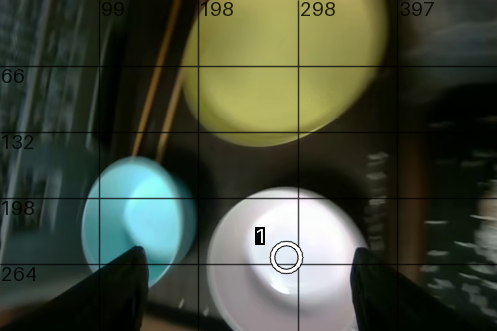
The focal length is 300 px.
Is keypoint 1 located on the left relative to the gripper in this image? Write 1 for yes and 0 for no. 0
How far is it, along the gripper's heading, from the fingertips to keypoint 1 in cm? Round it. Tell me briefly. Around 13 centimetres forward.
